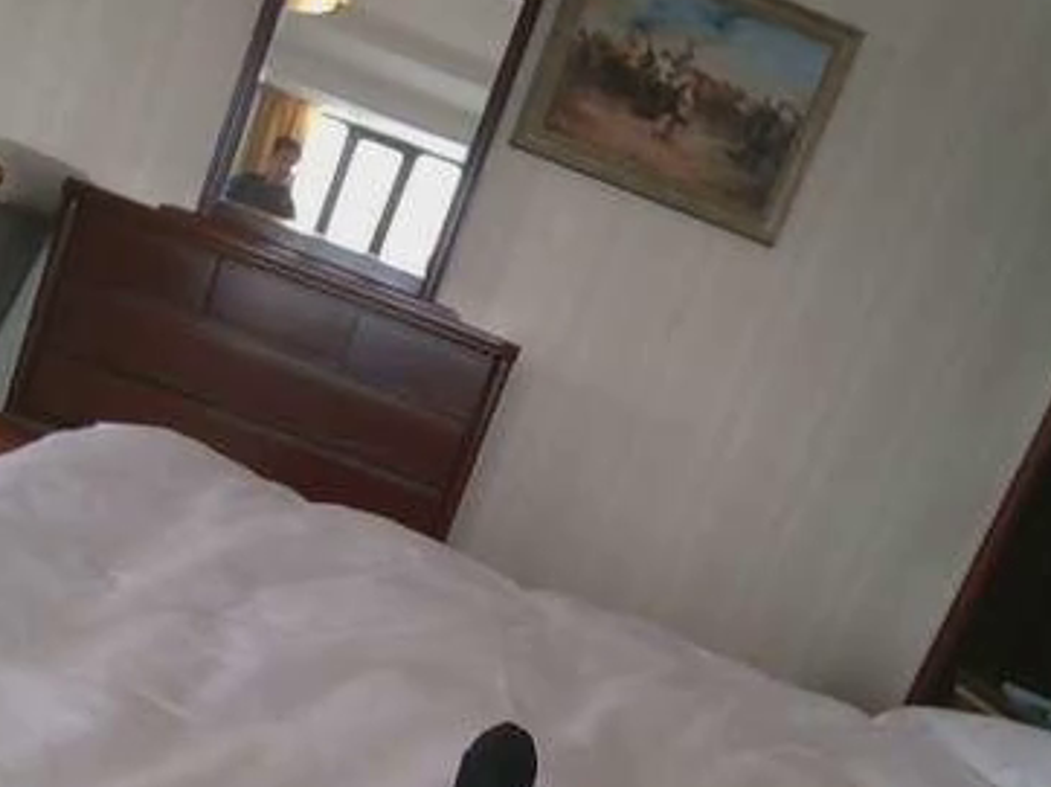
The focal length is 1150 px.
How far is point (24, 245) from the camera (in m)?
2.839
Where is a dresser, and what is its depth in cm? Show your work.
Pixel: (346, 390)
Edges: (39, 295), (485, 425)
Apparent size = √((485 − 39)² + (425 − 295)²) = 465 px
Physical size ≈ 114.2 cm
Depth = focal length × physical size ÷ apparent size = 1150 × 114.2 ÷ 465 = 282.4 cm
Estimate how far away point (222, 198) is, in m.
3.153
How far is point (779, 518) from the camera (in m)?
3.429
